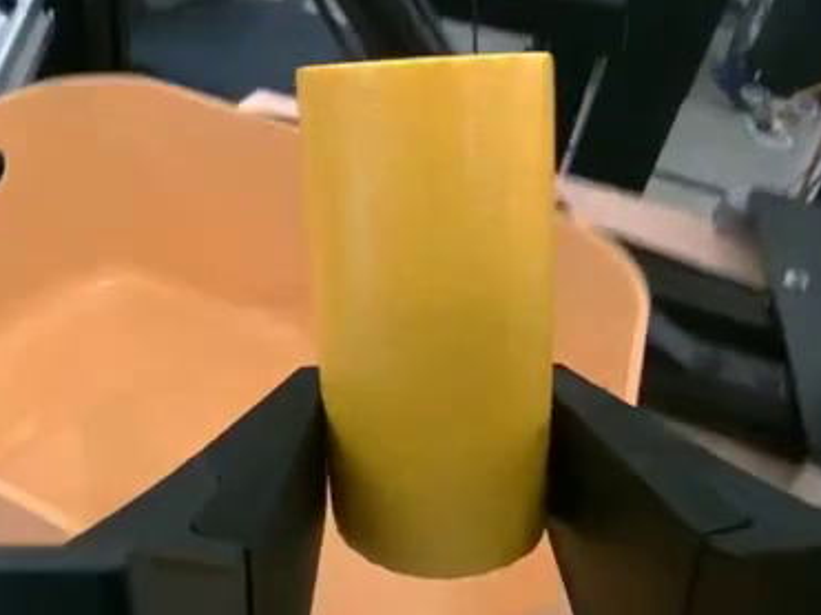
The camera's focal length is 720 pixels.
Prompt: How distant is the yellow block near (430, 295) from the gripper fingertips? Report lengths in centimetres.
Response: 3.4 centimetres

